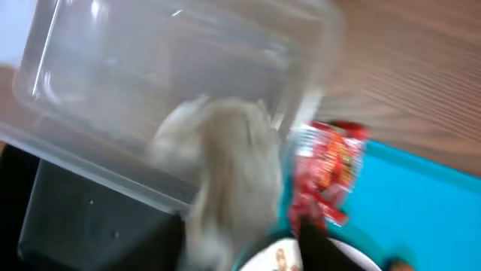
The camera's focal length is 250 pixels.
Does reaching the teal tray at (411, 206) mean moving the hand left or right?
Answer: From what I can see, right.
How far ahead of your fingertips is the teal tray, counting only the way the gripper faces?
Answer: Something like 137 millimeters.
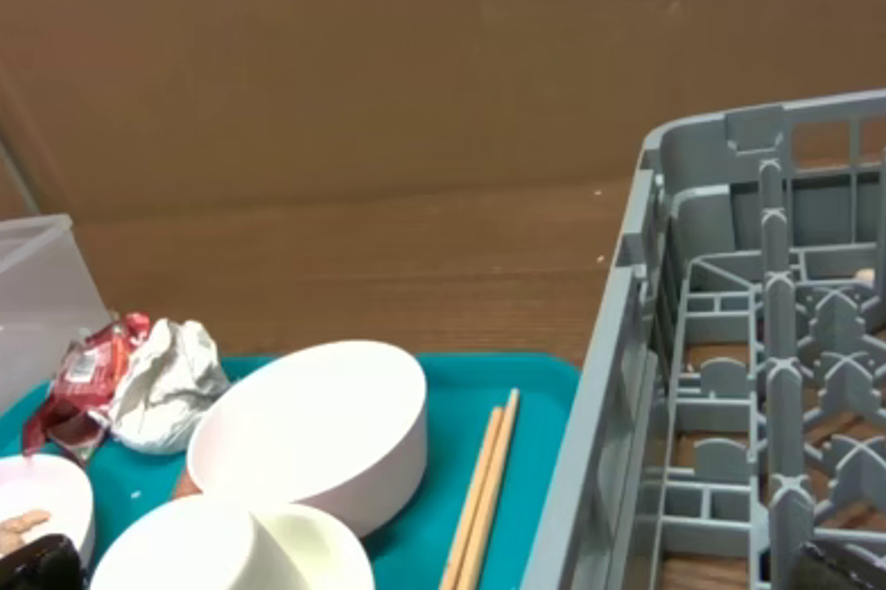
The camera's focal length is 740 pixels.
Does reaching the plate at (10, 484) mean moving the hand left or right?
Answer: From what I can see, left.
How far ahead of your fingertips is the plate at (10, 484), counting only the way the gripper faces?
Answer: Something like 279 millimeters.
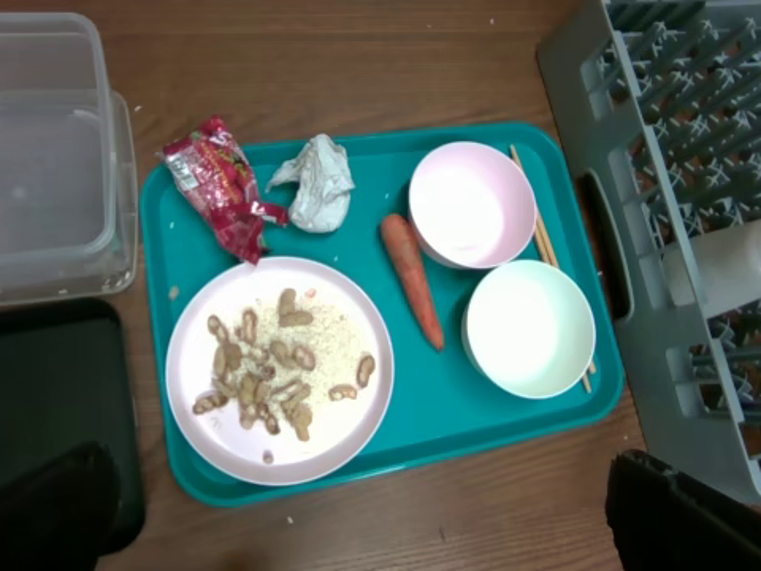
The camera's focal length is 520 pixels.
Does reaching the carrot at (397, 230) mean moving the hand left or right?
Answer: From what I can see, right.
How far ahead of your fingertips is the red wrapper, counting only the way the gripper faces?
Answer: Something like 371 millimeters.
